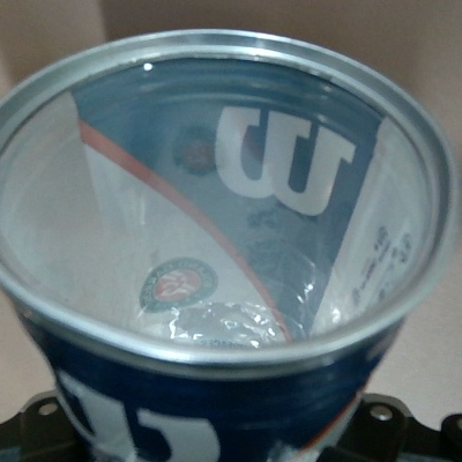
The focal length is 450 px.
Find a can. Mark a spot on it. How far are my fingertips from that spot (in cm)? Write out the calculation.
Where the fingertips would meet: pixel (220, 377), depth ≈ 16.4 cm
Can: pixel (210, 215), depth ≈ 13.8 cm
Forward = object depth - fingertip depth = 13.8 - 16.4 = -2.6 cm
Right of the fingertips ≈ -0.1 cm
Down from the fingertips ≈ -6.0 cm
Distance = √(forward² + right² + down²) = √((-2.6)² + (-0.1)² + (-6.0)²) = 6.5 cm
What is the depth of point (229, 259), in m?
0.15
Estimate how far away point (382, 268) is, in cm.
11.5
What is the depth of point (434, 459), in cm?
9.9
